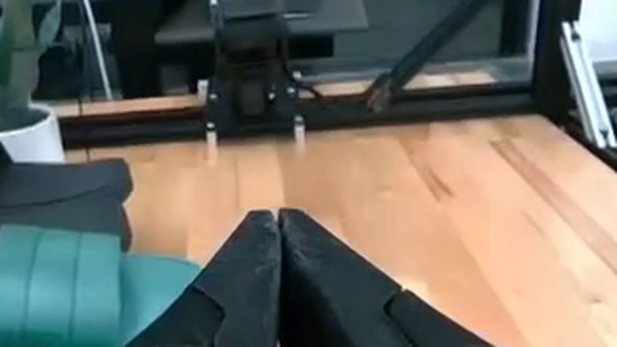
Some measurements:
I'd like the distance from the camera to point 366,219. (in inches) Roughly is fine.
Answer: 23 inches
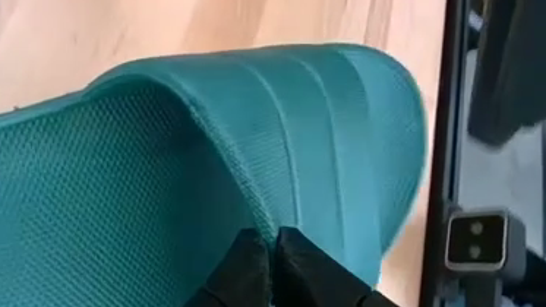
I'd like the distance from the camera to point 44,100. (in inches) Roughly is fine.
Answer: 9 inches
